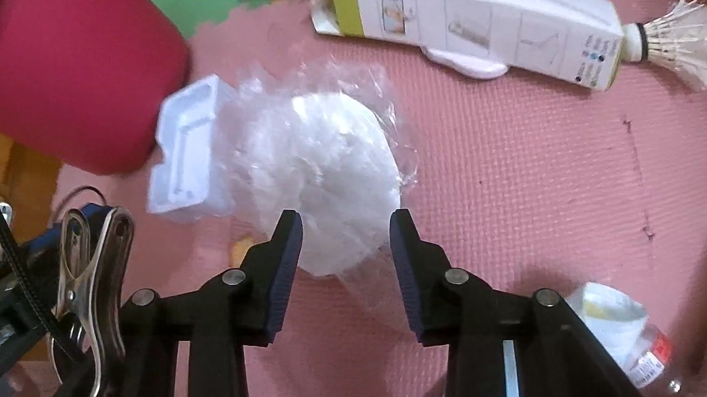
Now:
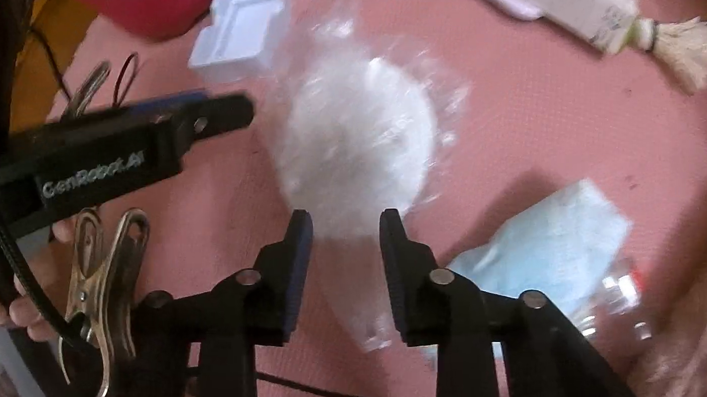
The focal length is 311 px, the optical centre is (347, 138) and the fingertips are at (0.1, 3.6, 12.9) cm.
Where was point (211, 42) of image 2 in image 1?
[166, 179]
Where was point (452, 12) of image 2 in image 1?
[404, 93]
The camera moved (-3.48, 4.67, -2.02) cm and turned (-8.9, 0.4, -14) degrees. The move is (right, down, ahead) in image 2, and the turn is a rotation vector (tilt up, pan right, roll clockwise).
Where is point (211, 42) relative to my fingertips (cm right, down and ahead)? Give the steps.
In image 1: (166, 179)
Lens distortion: too large to triangulate
Depth ≈ 25.1 cm
Right of the camera ≈ -12.2 cm
Down from the camera ≈ -8.6 cm
Offset = (right, down, depth) - fingertips = (-12.2, -8.6, 25.1) - (0.1, 3.6, 12.9) = (-12.3, -12.2, 12.2) cm
Would the fingertips close on that exact spot? no
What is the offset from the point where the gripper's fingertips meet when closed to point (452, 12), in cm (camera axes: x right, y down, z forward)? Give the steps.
In image 1: (404, 93)
Lens distortion: too large to triangulate
Depth ≈ 21.7 cm
Right of the camera ≈ 8.1 cm
Down from the camera ≈ -9.7 cm
Offset = (right, down, depth) - fingertips = (8.1, -9.7, 21.7) - (0.1, 3.6, 12.9) = (8.0, -13.3, 8.8) cm
Would the fingertips close on that exact spot? no
